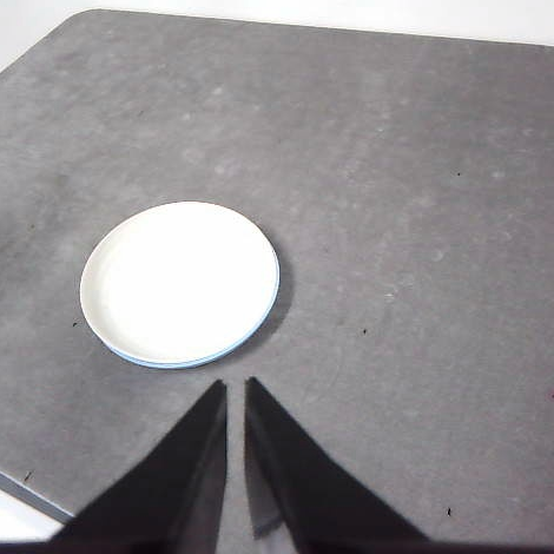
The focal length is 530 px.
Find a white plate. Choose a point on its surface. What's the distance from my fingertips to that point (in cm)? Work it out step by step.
Where the fingertips would meet: at (237, 397), depth ≈ 12.3 cm
White plate: at (180, 281), depth ≈ 56.1 cm
Forward = object depth − fingertip depth = 56.1 − 12.3 = 43.8 cm
Right of the fingertips ≈ -5.7 cm
Down from the fingertips ≈ -1.7 cm
Total distance = √(forward² + right² + down²) = √(43.8² + (-5.7)² + (-1.7)²) = 44.2 cm
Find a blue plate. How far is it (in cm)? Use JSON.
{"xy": [200, 361], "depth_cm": 49.3}
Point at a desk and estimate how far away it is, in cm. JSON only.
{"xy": [413, 200], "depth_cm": 59.2}
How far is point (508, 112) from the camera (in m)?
0.66
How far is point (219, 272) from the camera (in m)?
0.56
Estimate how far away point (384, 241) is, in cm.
56.3
